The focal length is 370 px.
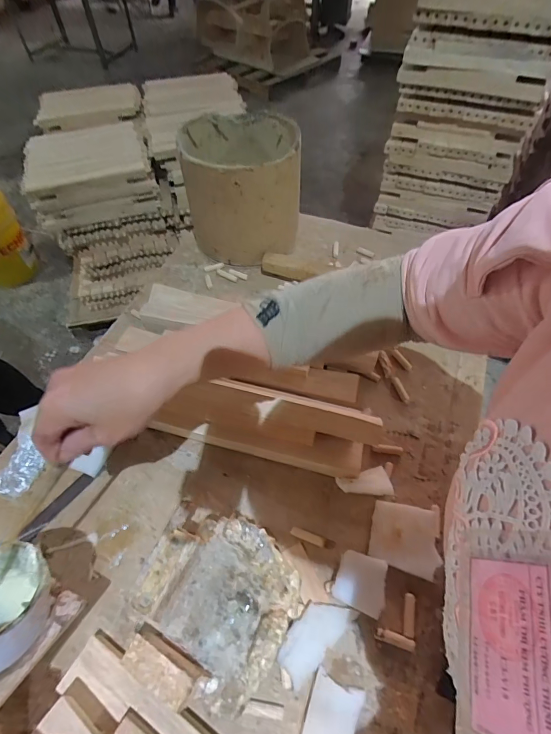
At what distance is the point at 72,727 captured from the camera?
30.1 centimetres

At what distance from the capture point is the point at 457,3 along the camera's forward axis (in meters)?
1.02

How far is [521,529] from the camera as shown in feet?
0.65

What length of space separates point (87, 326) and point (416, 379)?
1518mm

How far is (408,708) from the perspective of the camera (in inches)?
13.98

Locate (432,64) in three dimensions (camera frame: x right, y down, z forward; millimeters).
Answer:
(446, -861, 1064)

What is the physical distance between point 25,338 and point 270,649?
6.654 ft

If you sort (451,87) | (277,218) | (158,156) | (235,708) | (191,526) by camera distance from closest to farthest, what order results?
1. (235,708)
2. (191,526)
3. (277,218)
4. (451,87)
5. (158,156)

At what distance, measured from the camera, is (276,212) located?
2.139 feet

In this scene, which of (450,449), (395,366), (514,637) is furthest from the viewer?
(395,366)

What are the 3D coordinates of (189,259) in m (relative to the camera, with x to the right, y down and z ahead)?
(-0.168, -0.211, 0.733)

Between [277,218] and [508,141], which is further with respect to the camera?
[508,141]

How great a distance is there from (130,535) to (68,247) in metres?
1.34

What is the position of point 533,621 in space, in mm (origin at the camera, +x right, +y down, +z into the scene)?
(118, 116, 171)

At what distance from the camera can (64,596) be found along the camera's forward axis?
0.33m

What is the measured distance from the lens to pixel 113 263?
154.5cm

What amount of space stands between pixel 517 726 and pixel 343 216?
2.81 metres

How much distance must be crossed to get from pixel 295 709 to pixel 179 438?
1.060 feet

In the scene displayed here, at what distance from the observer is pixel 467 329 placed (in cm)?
26.3

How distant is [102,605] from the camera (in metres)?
0.41

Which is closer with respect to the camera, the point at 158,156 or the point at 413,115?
the point at 413,115

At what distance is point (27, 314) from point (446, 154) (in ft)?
6.37
